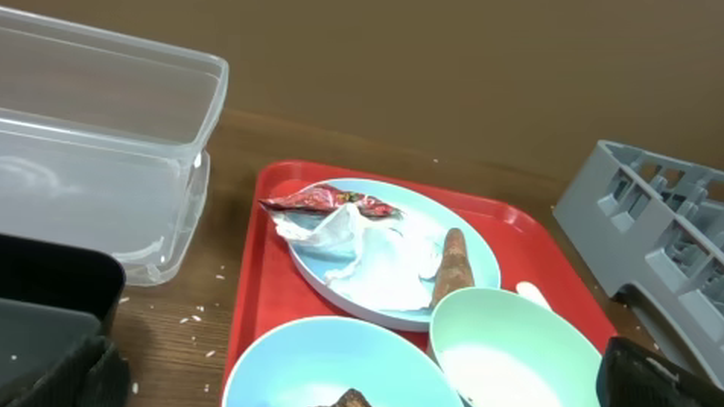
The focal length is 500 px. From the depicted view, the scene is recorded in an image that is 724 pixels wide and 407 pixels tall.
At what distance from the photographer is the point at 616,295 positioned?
0.468 meters

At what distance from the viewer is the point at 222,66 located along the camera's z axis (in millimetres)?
401

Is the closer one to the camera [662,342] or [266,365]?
[266,365]

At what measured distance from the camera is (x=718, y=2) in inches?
22.84

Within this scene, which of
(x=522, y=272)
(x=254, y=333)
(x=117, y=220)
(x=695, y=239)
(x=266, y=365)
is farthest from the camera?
(x=522, y=272)

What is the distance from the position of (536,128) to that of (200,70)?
1.427ft

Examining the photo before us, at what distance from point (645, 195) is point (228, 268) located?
387 millimetres

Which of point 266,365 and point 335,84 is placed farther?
point 335,84

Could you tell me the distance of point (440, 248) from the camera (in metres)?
0.446

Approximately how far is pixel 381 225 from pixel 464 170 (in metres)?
0.247

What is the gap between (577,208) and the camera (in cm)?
55.4

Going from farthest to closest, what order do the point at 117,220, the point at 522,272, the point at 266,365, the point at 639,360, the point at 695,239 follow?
the point at 522,272, the point at 695,239, the point at 117,220, the point at 266,365, the point at 639,360

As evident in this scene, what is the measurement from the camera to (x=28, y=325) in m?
0.275

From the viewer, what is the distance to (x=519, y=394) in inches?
12.59

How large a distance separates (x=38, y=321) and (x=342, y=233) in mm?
199

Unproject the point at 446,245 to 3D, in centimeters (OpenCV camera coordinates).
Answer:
(7.3, 3.6, 43.2)

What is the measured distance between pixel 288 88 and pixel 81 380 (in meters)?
0.528

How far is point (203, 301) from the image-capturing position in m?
0.329

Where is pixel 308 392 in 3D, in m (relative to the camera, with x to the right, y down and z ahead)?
(-0.029, 0.102, 0.270)

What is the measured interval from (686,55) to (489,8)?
0.275m

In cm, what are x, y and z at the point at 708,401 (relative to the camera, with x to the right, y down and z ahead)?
(4.8, 2.7, 6.8)

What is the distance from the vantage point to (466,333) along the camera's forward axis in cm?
33.9

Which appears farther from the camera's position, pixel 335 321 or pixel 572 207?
pixel 572 207
